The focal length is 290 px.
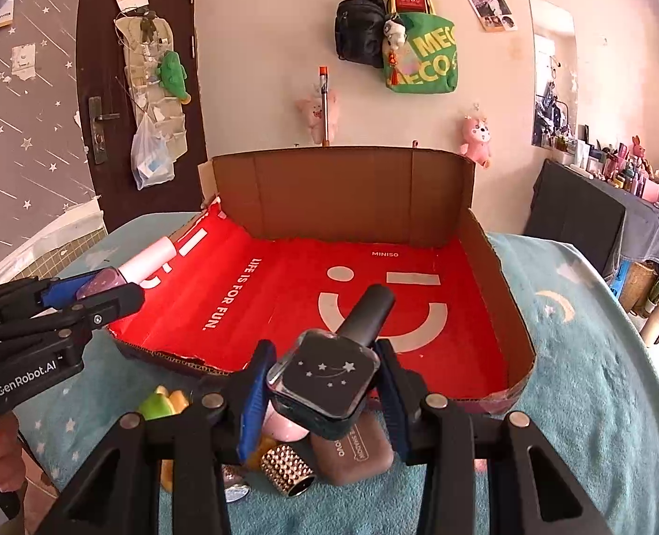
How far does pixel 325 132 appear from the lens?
119.9 cm

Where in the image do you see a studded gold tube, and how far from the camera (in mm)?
(286, 469), 139 mm

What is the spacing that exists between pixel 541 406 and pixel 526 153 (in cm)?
144.2

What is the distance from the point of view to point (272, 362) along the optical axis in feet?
0.337

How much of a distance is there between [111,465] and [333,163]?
36.3 cm

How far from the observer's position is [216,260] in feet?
1.183

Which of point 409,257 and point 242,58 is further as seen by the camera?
point 242,58

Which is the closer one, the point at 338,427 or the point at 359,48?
the point at 338,427

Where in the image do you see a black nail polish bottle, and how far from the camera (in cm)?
[326,382], 9.3 cm

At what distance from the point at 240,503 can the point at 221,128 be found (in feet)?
5.100

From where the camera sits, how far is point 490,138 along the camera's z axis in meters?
1.095

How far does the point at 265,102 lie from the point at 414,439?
147.0cm

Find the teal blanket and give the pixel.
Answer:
(580,370)

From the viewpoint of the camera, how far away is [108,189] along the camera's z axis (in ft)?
2.597

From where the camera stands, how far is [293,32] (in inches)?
39.43

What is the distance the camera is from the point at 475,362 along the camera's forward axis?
0.214 metres

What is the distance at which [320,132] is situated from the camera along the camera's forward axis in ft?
4.001

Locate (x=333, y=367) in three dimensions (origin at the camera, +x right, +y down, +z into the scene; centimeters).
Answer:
(0.1, 3.5, 9.9)

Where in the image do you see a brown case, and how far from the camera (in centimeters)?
(352, 457), 15.0 centimeters

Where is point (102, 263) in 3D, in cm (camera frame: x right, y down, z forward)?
(-41.2, -1.0, 40.5)

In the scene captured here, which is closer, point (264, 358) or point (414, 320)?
point (264, 358)
